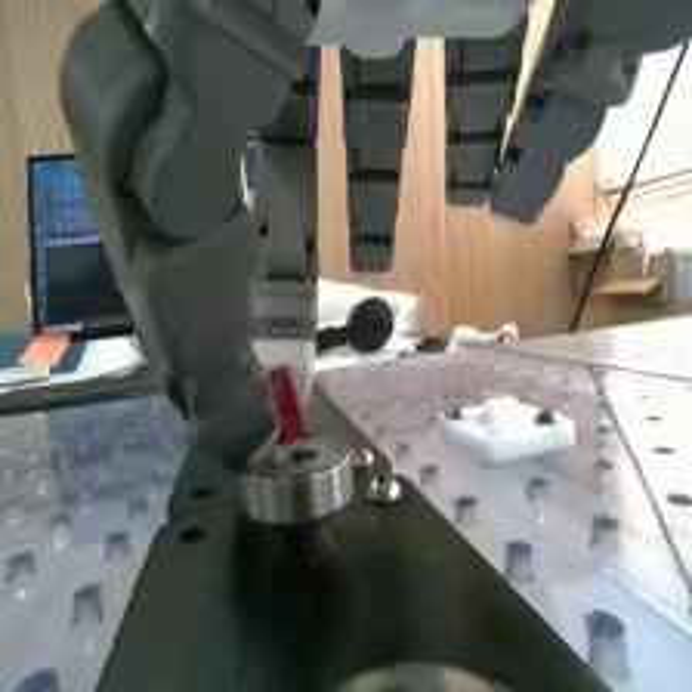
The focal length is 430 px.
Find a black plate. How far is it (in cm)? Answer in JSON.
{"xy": [332, 594], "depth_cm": 7.7}
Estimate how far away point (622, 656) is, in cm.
7.1
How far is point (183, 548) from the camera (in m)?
0.10
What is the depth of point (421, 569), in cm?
8.2
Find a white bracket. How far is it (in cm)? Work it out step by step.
Pixel: (508, 430)
Edge pixels: (449, 438), (571, 418)
Size in pixels = sqrt((571 - 449)^2 + (438 - 418)^2) = 124 px
True size ≈ 4.5 cm
Distance = focal length * true size / size in pixels = 430 * 4.5 / 124 = 15.6 cm
